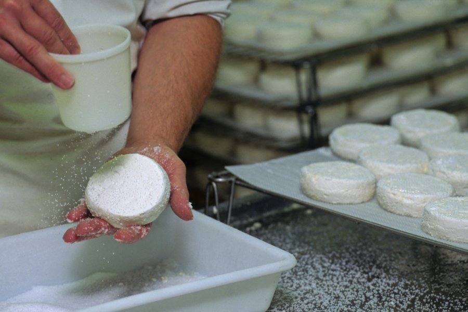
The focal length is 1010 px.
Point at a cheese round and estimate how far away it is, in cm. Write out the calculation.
Pixel: (128, 190)
Edge pixels: (85, 198), (169, 182)
Size in pixels = sqrt((169 - 85)**2 + (198 - 182)**2) = 86 px
Real size ~ 11.4 cm
Distance = focal length * real size / size in pixels = 1010 * 11.4 / 86 = 133.9 cm
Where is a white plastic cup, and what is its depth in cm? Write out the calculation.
Pixel: (97, 79)
Edge pixels: (88, 132), (106, 24)
Size in pixels = sqrt((106 - 88)**2 + (132 - 24)**2) = 109 px
Real size ~ 13.6 cm
Distance = focal length * real size / size in pixels = 1010 * 13.6 / 109 = 126.0 cm
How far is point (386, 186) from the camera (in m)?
1.57
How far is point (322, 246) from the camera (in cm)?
156.8
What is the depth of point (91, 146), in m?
1.64
